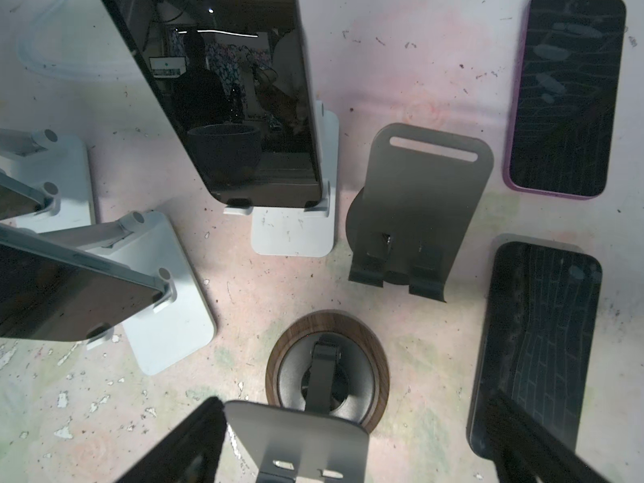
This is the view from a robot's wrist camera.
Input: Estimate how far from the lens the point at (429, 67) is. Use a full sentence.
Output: From where the picture was taken, the point at (429, 67) is about 21.9cm away.
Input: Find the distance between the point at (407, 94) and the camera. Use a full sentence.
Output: Along the camera's viewing axis, the point at (407, 94) is 21.9cm out.
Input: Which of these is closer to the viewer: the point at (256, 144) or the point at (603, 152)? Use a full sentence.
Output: For the point at (256, 144) versus the point at (603, 152), closer to the camera is the point at (256, 144).
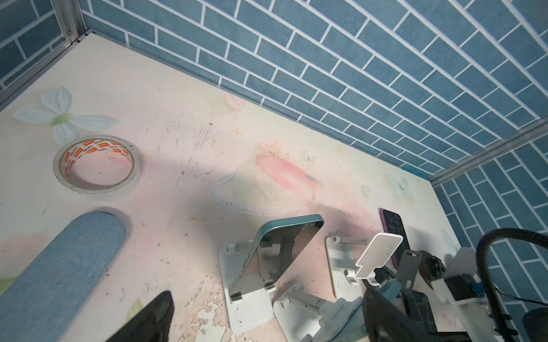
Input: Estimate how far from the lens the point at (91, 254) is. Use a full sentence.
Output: From where the picture was taken, the point at (91, 254) is about 21.9cm away.
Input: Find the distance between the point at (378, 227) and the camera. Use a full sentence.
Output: Along the camera's viewing axis, the point at (378, 227) is 49.8cm out.
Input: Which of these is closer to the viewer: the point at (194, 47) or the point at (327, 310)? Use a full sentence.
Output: For the point at (194, 47) versus the point at (327, 310), closer to the camera is the point at (327, 310).
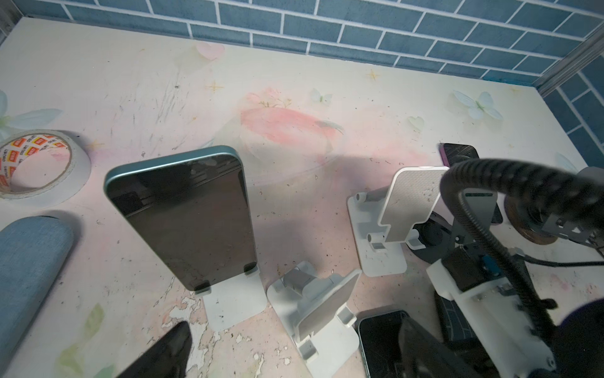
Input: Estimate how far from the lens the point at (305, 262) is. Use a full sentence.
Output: From where the picture was taken, the point at (305, 262) is about 27.1cm away.
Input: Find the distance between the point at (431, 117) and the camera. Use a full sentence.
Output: Along the camera's viewing axis, the point at (431, 117) is 44.0cm out.
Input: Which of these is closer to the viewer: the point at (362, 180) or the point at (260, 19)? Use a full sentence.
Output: For the point at (362, 180) versus the point at (260, 19), closer to the camera is the point at (362, 180).
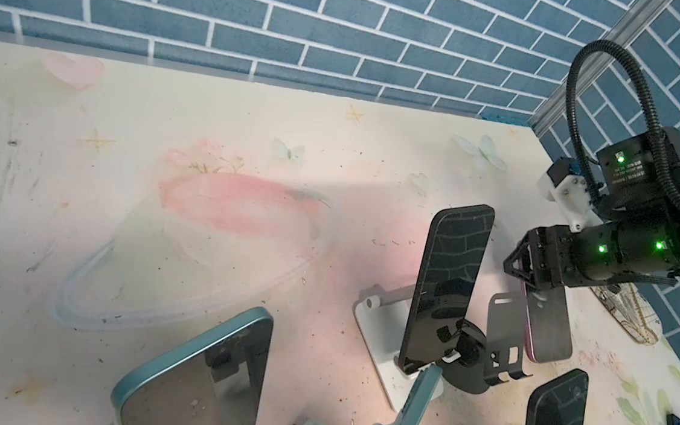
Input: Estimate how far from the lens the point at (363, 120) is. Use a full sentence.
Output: From where the picture was taken, the point at (363, 120) is about 62.2cm away.
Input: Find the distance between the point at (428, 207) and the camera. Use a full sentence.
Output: Along the camera's viewing axis, the point at (428, 207) is 57.1cm out.
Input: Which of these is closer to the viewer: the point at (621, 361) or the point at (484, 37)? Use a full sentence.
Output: For the point at (621, 361) versus the point at (484, 37), closer to the camera is the point at (621, 361).
